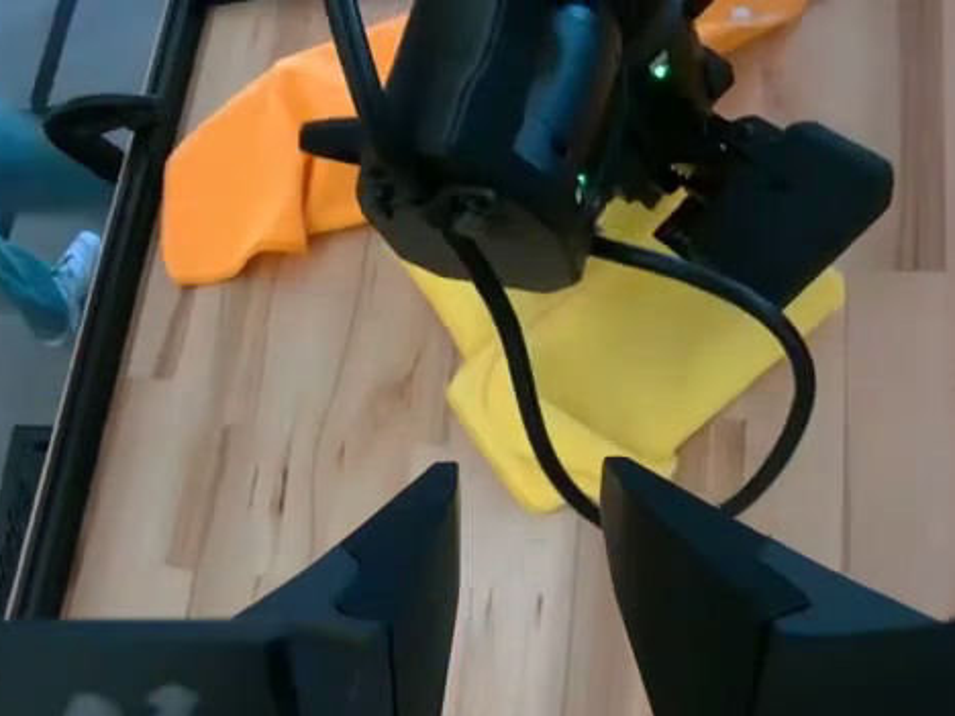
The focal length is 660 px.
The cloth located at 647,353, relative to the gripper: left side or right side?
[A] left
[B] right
[B]
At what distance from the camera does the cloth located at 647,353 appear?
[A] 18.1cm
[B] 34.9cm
[B]
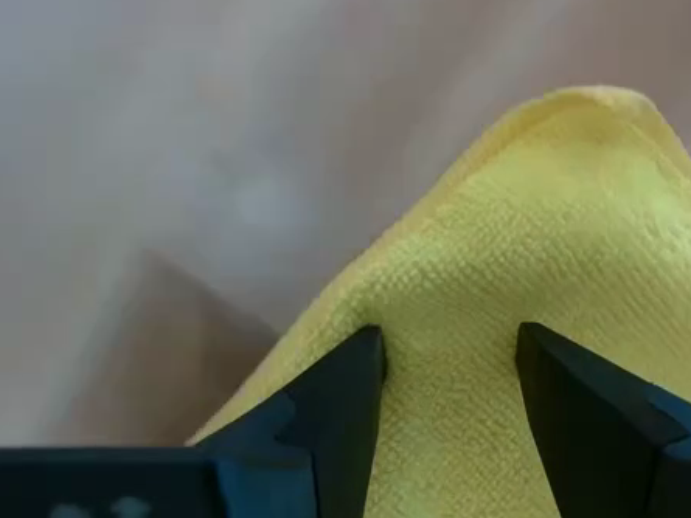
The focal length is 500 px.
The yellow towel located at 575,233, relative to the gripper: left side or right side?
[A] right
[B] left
[A]
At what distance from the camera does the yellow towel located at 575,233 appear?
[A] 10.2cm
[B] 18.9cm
[A]
